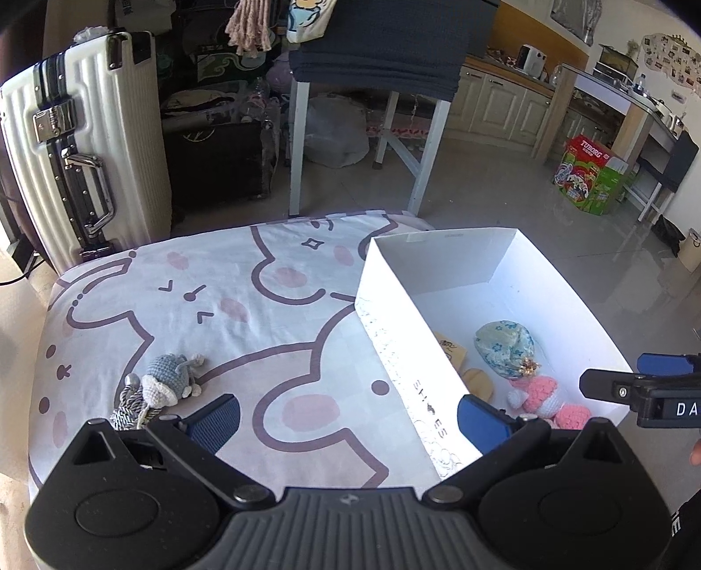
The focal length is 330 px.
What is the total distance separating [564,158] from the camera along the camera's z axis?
1.438m

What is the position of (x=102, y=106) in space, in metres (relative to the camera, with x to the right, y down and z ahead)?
(-0.341, -0.263, 0.316)

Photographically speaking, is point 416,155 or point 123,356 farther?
point 416,155

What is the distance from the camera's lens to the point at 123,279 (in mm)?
421

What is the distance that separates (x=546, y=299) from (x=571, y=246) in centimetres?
92.5

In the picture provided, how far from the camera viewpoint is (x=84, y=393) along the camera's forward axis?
293mm

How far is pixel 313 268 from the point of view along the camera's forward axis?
493mm

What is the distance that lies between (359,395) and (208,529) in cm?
32.4

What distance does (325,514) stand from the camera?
0.163 ft

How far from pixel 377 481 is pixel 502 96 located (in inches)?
76.68

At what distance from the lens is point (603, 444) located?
66 mm

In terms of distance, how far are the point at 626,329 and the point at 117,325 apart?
1.361 metres

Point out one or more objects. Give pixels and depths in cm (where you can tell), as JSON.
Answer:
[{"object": "blue-grey crochet doll", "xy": [168, 380], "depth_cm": 28.6}, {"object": "striped grey tassel", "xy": [128, 407], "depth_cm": 27.0}, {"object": "green carton", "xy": [592, 175], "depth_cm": 126.3}, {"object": "chair", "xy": [371, 64], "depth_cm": 58.6}, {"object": "bed", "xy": [243, 316], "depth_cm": 40.9}, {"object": "white suitcase", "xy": [84, 148]}]

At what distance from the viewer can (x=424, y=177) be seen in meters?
0.836

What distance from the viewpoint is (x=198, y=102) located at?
2.741 feet

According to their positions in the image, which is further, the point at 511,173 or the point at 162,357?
the point at 511,173

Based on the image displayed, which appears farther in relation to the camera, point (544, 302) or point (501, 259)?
point (501, 259)

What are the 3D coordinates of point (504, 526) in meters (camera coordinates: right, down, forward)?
(0.028, 0.042, 0.043)
